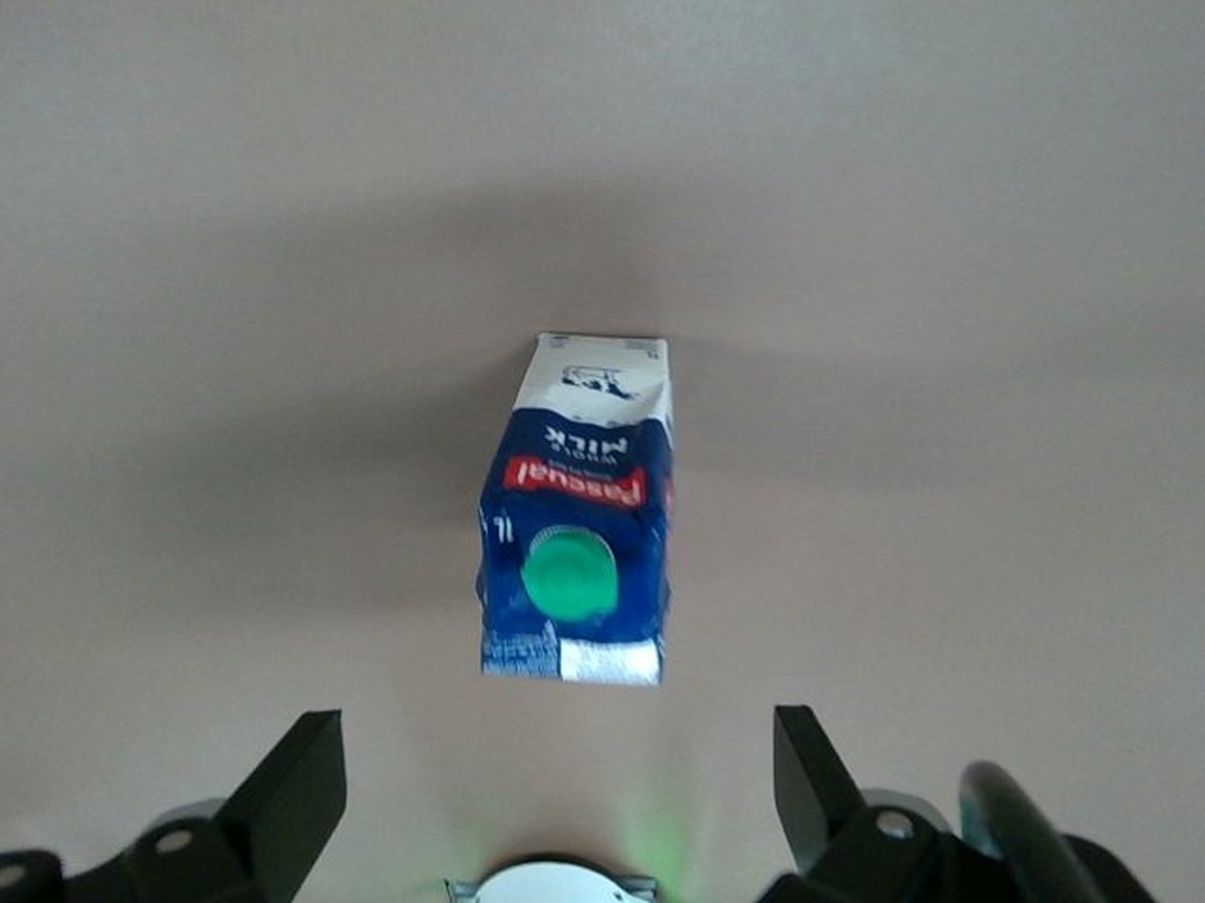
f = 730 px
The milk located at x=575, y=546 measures 7.0 centimetres across.
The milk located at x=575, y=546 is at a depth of 25.9 centimetres.
